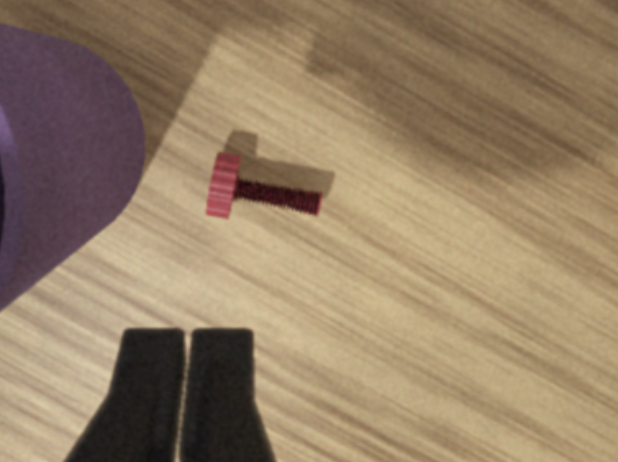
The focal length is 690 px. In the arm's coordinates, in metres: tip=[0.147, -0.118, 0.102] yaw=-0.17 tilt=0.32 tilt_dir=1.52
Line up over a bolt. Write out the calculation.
Bolt: at (231, 189)
Going straight down, the gripper lands at: (227, 232)
Error right in the image ≈ 0.003 m
Error up in the image ≈ 0.017 m
Image right, in the arm's axes = (cos(yaw), sin(yaw)) = (cos(-0.17), sin(-0.17)) = (0.986, -0.169)
Image up, in the arm's axes = (-sin(yaw), cos(yaw)) = (0.169, 0.986)
Move = error right * image right + error up * image up = 0.003 * (0.986, -0.169) + 0.017 * (0.169, 0.986) = (0.006, 0.016) m
Goal = tip + move = (0.147, -0.118) + (0.006, 0.016) = (0.153, -0.102) m
Length of the move = sqrt(0.006^2 + 0.016^2) = 0.017 m
Lined up to begin with (within 0.02 m)? 0.017 < 0.02, so yes
